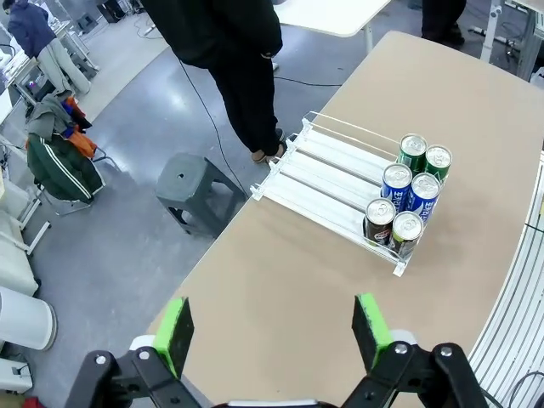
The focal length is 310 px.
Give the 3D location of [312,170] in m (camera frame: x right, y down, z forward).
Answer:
(0.091, -0.083, 0.714)

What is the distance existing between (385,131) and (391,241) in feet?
1.059

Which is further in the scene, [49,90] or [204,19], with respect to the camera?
[49,90]

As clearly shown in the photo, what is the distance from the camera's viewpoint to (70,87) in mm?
2936

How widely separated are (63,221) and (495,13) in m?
3.368

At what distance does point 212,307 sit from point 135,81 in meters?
3.049

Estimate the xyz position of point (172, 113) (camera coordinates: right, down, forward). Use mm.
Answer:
(-847, -775, 2395)

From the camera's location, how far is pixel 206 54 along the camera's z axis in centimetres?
105.5

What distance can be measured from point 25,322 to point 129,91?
7.912 ft

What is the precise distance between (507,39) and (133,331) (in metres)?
3.701

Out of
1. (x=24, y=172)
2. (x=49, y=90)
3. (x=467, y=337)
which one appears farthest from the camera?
(x=49, y=90)

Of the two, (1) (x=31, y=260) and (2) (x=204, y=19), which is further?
(1) (x=31, y=260)

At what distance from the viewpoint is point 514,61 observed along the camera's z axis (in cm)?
175.7

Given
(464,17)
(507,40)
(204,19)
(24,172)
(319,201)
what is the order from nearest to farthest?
(319,201), (204,19), (507,40), (464,17), (24,172)

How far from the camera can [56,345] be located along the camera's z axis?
1.649 metres

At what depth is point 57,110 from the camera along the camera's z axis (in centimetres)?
159.5

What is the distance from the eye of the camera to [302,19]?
3.463ft

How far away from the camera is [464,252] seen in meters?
0.540

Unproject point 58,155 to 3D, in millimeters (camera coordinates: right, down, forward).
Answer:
(-1422, -334, 1644)

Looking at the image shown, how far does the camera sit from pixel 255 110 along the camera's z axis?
1.405 metres

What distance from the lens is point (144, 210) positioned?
1984 mm

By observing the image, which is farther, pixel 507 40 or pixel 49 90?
pixel 49 90

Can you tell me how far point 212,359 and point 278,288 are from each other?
20.7cm
